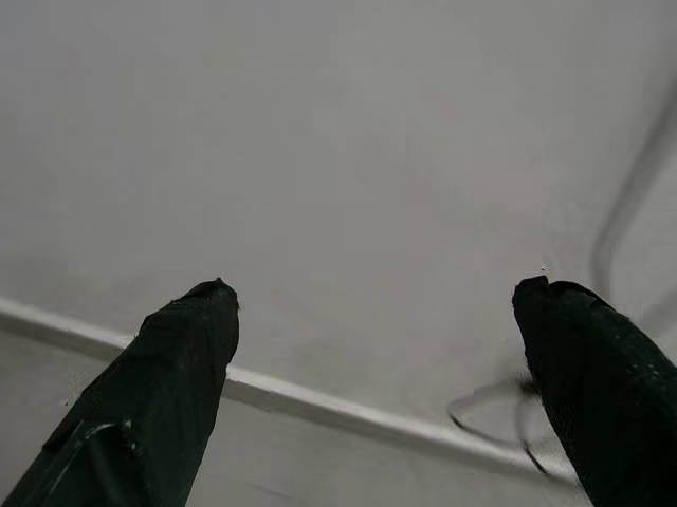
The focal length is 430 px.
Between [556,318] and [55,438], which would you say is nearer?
[55,438]

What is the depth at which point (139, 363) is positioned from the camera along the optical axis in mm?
66

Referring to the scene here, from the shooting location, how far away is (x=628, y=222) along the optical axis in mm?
348

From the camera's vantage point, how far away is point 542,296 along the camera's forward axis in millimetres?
91

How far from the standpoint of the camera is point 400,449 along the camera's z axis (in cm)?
72.9

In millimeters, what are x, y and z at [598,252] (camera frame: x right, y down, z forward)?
(225, 2, 375)

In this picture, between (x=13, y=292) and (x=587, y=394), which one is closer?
(x=587, y=394)

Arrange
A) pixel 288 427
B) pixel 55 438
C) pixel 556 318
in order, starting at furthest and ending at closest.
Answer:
pixel 288 427 → pixel 556 318 → pixel 55 438

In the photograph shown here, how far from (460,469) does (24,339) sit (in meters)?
0.80

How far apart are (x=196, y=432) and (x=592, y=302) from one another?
3.05 inches

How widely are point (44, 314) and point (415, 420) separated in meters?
0.68

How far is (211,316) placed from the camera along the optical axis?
0.277ft

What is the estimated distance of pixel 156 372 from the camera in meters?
0.06

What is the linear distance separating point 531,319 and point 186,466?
7.5 centimetres

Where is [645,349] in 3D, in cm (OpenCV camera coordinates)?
(4.8, 1.6, 6.8)

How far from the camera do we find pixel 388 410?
682 mm

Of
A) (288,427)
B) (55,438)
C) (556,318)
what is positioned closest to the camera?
(55,438)

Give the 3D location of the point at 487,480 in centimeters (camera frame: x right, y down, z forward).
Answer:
(24.1, 38.1, 71.0)

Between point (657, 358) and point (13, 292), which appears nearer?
point (657, 358)

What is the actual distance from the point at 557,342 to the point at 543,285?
0.59 inches

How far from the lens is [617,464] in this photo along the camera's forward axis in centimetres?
6.8

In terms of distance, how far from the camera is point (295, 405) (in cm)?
72.2
